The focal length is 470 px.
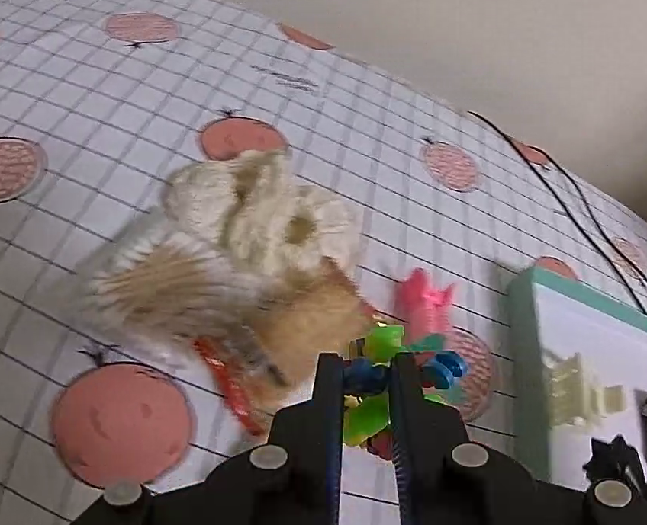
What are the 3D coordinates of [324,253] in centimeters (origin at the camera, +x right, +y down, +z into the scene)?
(0.1, -0.5, 27.2)

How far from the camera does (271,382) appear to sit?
0.686ft

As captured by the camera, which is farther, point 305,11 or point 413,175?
point 305,11

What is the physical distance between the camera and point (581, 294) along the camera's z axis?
1.134 ft

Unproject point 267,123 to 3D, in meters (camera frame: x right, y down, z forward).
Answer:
(-0.045, -0.110, 0.358)

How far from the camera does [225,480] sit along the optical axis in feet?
0.239

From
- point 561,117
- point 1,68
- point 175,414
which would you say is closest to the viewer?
point 175,414

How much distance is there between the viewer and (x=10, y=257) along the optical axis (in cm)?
21.7

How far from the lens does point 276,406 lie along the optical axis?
8.40 inches

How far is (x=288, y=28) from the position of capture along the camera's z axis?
0.459 metres

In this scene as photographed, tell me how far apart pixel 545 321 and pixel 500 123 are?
0.994 feet

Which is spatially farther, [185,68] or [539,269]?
[185,68]

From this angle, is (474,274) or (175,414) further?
(474,274)

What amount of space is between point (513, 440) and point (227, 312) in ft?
0.637

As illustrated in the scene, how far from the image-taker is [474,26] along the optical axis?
45.9 cm

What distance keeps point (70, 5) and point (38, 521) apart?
0.435m

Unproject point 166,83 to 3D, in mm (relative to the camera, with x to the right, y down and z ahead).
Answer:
(-128, -142, 344)

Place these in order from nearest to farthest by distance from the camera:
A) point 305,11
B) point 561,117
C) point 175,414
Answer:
point 175,414 < point 305,11 < point 561,117

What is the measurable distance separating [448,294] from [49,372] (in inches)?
9.20

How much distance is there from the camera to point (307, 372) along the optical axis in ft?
0.728

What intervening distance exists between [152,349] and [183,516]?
0.168 m

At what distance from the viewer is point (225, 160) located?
0.318 meters

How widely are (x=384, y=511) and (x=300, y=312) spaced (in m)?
0.112
